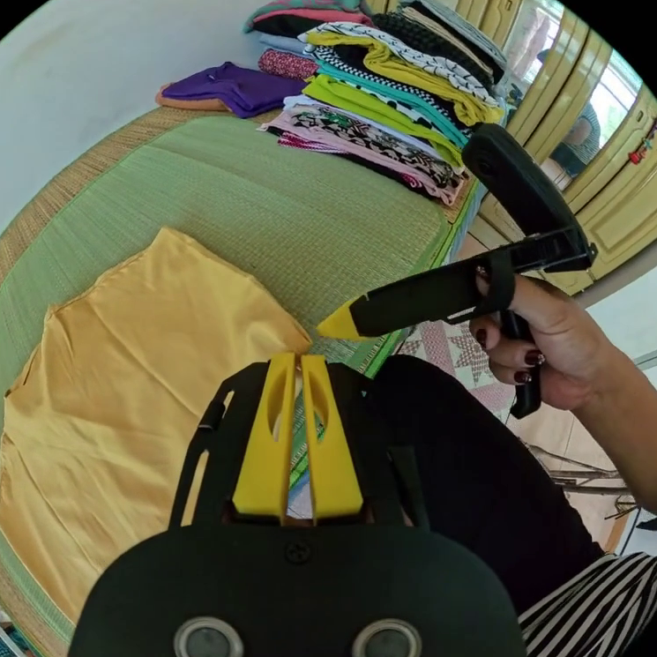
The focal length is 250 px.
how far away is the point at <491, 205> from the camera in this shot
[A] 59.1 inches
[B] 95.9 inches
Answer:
A
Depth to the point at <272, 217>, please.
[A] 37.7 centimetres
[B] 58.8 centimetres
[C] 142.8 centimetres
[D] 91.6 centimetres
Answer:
B
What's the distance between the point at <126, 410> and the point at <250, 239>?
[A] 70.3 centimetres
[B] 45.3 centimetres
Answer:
B
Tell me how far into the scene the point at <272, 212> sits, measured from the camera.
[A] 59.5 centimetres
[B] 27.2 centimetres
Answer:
A
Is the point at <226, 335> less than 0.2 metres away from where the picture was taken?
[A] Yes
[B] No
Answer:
B
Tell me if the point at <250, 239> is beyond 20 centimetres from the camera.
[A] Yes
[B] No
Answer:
A
